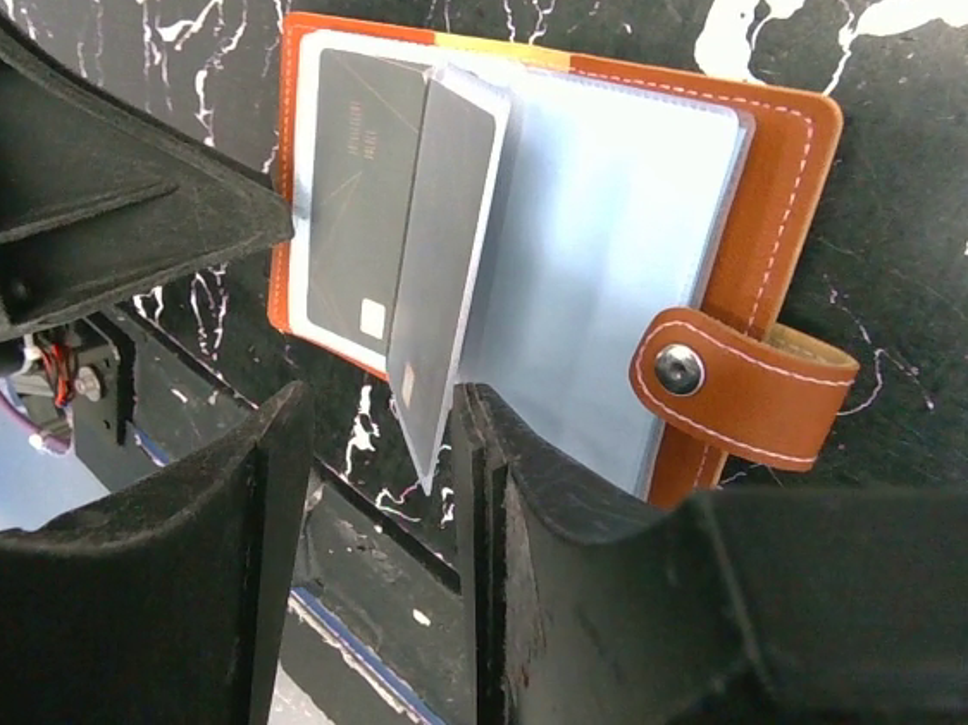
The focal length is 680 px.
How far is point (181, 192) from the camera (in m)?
0.18
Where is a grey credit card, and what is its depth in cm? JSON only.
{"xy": [369, 97], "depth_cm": 18.4}
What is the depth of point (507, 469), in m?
0.09
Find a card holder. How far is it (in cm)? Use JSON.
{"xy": [770, 379], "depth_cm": 11.5}
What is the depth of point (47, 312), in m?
0.16
